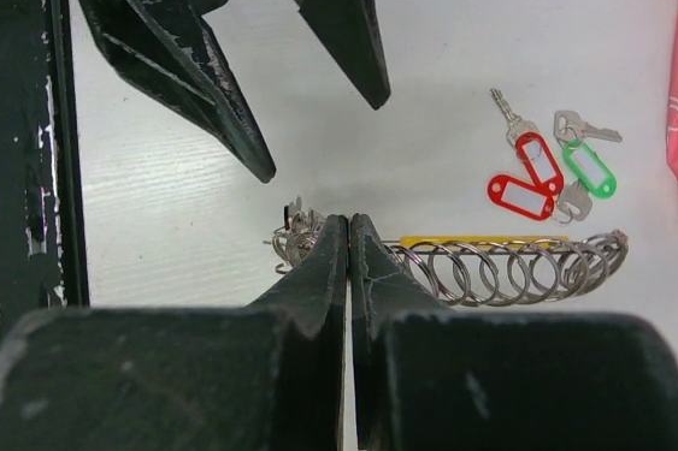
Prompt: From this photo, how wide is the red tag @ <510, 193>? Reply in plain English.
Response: Roughly 2.1 cm.

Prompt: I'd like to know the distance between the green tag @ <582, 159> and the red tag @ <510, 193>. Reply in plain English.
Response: Roughly 6.1 cm.

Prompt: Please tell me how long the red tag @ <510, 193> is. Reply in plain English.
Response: I'd say 4.8 cm.

